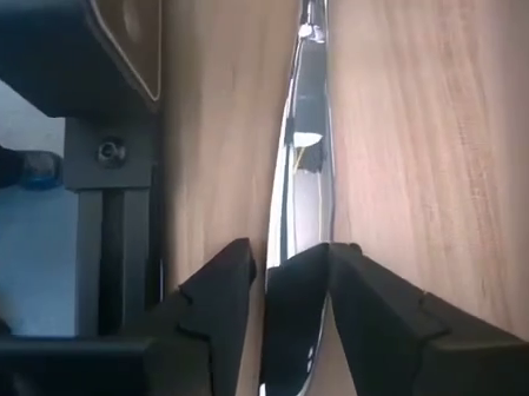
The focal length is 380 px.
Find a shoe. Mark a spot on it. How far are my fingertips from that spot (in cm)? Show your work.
Where the fingertips would meet: pixel (288, 272), depth ~ 10.9 cm
Shoe: pixel (43, 162), depth ~ 10.6 cm
Forward = object depth - fingertip depth = 10.6 - 10.9 = -0.3 cm
Right of the fingertips ~ -6.9 cm
Down from the fingertips ~ -3.1 cm
Straight-line distance = sqrt(forward**2 + right**2 + down**2) = sqrt((-0.3)**2 + (-6.9)**2 + (-3.1)**2) = 7.6 cm
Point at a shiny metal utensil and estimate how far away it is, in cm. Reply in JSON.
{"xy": [302, 215], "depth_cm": 10.1}
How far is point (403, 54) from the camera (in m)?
0.109
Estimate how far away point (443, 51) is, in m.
0.109
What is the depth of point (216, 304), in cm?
7.2
